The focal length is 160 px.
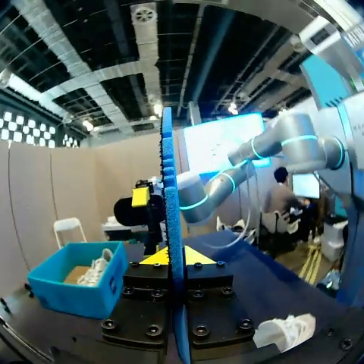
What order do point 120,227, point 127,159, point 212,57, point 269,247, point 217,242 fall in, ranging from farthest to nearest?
point 212,57 > point 127,159 > point 269,247 > point 120,227 > point 217,242

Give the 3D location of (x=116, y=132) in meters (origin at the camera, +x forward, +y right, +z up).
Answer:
(7.117, -3.187, 2.444)

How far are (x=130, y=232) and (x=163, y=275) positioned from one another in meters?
1.848

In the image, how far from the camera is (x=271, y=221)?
1.809 meters

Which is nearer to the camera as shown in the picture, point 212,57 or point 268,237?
point 268,237

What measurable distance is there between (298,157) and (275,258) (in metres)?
1.914

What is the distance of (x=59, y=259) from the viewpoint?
0.491 metres

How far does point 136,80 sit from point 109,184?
13.610 feet

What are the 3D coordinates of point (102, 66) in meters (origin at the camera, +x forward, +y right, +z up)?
(3.210, -2.210, 3.270)

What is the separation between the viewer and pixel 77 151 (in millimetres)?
2231

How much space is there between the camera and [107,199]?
8.235 ft

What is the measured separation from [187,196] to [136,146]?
6.995 feet

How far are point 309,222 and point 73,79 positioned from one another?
621.4cm

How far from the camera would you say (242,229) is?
177.4 cm

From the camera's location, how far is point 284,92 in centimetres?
455.4

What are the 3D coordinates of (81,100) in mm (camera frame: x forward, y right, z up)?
(4654, -3798, 3144)

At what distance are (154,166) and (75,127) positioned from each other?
6.194 metres

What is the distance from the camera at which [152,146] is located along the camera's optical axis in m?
2.385

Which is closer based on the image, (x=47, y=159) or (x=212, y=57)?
(x=47, y=159)

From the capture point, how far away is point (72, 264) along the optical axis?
1.916 ft

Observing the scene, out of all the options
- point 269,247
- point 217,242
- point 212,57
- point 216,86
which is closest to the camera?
point 217,242

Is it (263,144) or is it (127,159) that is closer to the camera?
(263,144)

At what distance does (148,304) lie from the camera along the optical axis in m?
0.059
